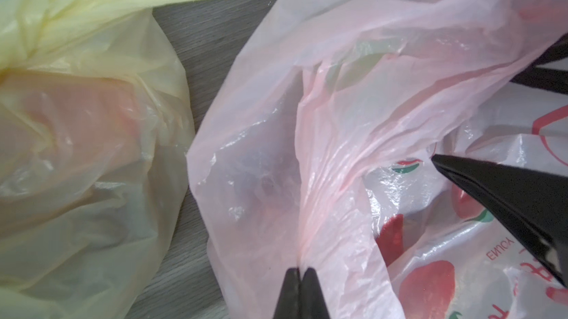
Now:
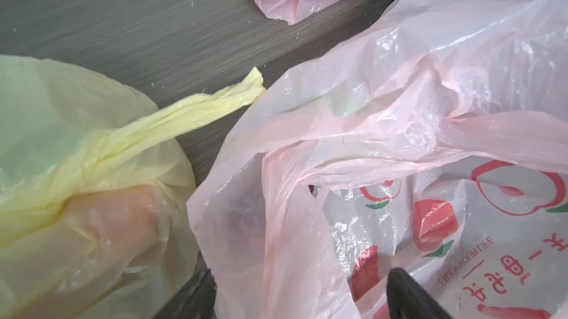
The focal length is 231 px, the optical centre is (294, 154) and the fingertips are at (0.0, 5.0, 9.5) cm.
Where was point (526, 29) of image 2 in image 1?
out of view
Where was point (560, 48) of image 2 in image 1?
out of view
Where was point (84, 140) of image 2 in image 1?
out of view
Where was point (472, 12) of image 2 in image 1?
out of view
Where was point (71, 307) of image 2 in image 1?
[19, 218]
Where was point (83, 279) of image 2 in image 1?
[35, 185]
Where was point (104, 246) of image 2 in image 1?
[63, 146]
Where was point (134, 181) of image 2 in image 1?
[107, 70]
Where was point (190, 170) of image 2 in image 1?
[184, 82]
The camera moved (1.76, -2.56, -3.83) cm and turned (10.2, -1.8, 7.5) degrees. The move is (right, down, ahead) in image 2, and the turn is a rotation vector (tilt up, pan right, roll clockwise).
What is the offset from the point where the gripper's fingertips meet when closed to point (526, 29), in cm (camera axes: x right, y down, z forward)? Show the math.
Match in image 1: out of view, so can't triangulate
Depth: about 13.4 cm
Right of the camera: about 13.5 cm
Down from the camera: about -6.9 cm
From the fingertips = (right, down, depth) - fingertips = (13.5, -6.9, 13.4) - (0.0, 5.0, 9.5) = (13.5, -11.9, 3.9) cm
If I closed now, would that point be between the fingertips? no
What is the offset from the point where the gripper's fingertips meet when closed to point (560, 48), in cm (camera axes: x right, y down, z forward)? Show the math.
Match in image 1: out of view, so can't triangulate
Depth: about 13.5 cm
Right of the camera: about 15.7 cm
Down from the camera: about -5.8 cm
From the fingertips = (right, down, depth) - fingertips = (15.7, -5.8, 13.5) - (0.0, 5.0, 9.5) = (15.7, -10.8, 4.0) cm
If I closed now, would that point be between the fingertips? no
